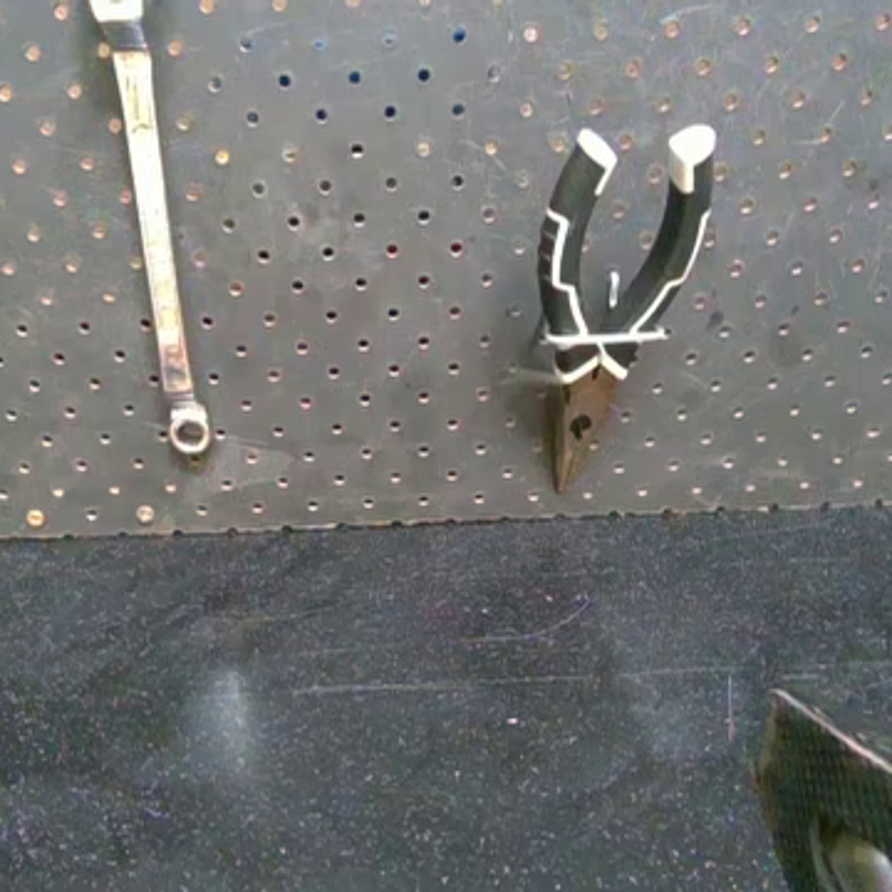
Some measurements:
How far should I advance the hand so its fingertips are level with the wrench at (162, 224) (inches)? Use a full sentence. In the pointing direction, the distance still to close between the jaws and the wrench at (162, 224) is 9.6 in.
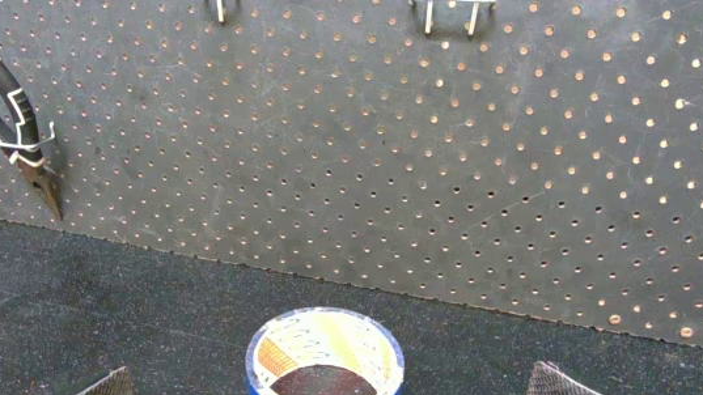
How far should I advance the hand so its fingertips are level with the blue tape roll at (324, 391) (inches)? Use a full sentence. In the pointing direction, the distance still to close between the jaws and the blue tape roll at (324, 391) is 5.3 in.
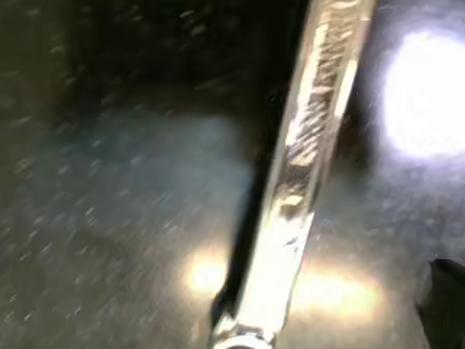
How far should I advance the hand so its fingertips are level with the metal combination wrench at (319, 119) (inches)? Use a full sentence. In the pointing direction, the distance still to close between the jaws and the metal combination wrench at (319, 119) is 1.1 in.
